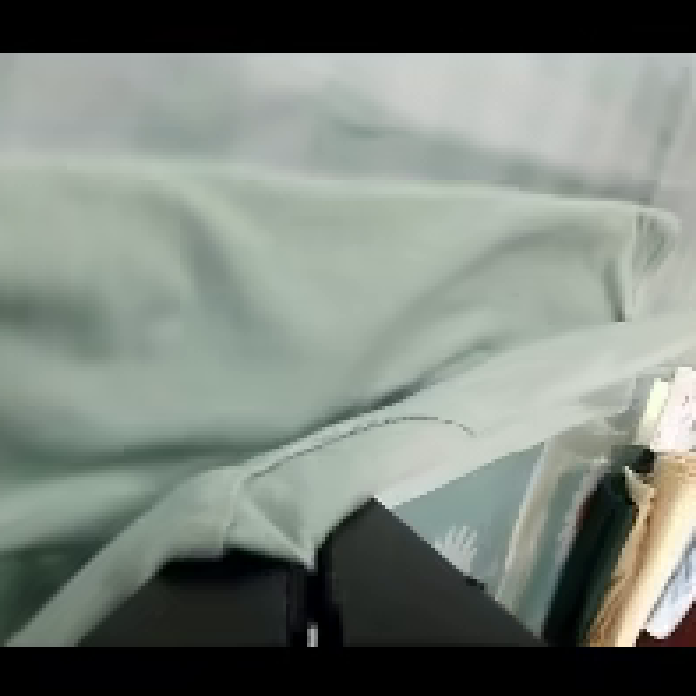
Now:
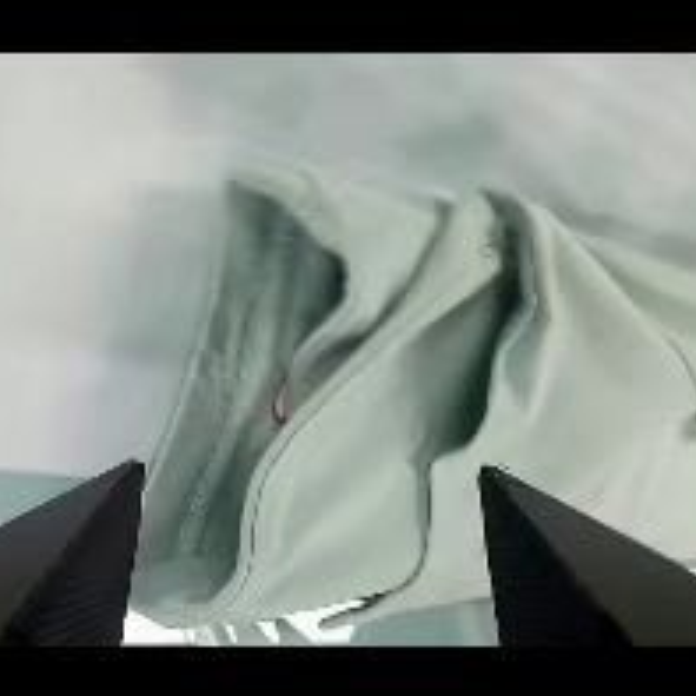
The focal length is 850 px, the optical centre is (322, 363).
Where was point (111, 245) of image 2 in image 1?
out of view
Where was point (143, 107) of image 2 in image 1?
out of view
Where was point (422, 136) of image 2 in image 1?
out of view
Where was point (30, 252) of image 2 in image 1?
out of view
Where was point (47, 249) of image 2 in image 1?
out of view
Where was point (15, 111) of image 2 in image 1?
out of view
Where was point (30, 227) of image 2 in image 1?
out of view
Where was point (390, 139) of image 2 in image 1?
out of view
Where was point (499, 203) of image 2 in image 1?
moved
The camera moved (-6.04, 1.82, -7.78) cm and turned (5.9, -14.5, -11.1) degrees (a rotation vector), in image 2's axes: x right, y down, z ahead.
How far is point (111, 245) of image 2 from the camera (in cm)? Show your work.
Same point in image 1: out of view, so can't triangulate
Estimated depth ≈ 23.9 cm
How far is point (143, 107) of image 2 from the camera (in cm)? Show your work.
Same point in image 1: out of view, so can't triangulate
Estimated depth ≈ 22.8 cm
